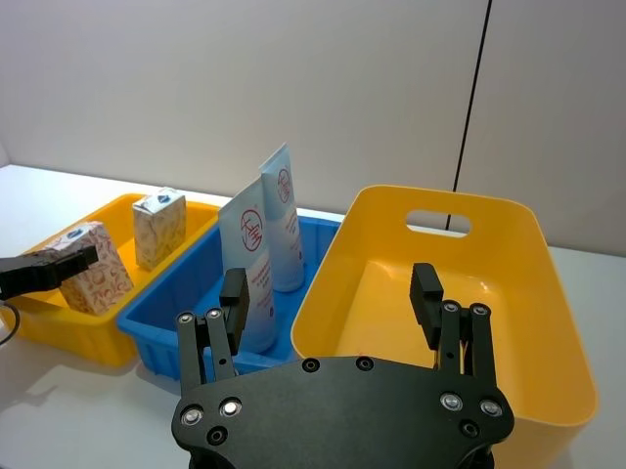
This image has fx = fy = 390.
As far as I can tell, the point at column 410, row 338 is 0.394 meters from the camera.
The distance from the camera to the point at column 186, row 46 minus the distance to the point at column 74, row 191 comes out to -0.126 meters.
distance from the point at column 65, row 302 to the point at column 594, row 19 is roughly 0.672 meters
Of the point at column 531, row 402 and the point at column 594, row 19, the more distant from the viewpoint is the point at column 594, row 19.
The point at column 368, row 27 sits 0.489 meters from the camera.
